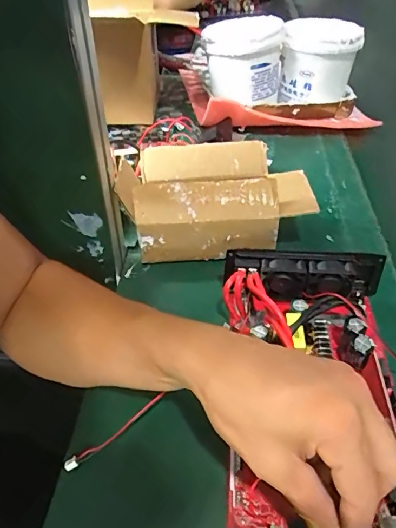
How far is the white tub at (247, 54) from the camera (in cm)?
65.7
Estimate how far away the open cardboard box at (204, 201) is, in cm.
46.0
